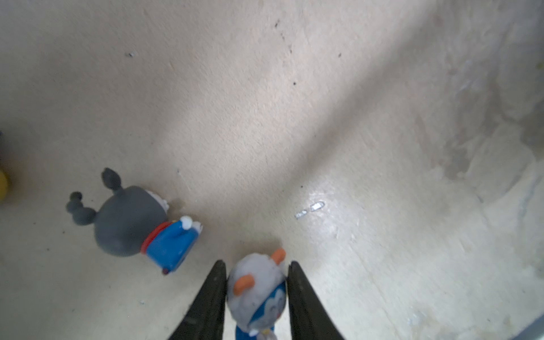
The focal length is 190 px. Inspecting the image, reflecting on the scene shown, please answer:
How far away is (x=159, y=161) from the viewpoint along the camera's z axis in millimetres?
101

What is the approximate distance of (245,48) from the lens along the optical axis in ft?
0.302

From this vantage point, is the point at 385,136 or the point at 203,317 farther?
the point at 385,136

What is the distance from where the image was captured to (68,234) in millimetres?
108

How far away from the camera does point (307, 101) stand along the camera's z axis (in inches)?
3.76

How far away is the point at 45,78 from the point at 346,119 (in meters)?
0.153

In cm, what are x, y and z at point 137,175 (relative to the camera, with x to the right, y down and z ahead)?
(-6.6, 0.6, 10.2)

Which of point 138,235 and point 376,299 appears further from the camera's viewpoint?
point 376,299

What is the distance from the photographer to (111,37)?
9.2 cm

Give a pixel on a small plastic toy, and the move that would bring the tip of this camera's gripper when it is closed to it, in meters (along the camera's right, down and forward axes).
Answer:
(256, 289), offset (-0.001, -0.002, -0.014)

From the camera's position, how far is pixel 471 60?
92mm

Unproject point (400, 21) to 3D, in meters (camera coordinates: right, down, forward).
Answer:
(0.066, -0.063, 0.090)

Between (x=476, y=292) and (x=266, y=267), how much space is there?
0.416 feet

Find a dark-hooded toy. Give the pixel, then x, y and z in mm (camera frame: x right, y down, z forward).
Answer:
(129, 221), at (-57, 23, 83)

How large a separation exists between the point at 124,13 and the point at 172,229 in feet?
0.323

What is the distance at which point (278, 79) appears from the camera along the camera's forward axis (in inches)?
3.70

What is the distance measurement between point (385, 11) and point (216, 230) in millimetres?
132

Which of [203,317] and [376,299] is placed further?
[376,299]

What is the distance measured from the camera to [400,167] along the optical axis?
0.100 m
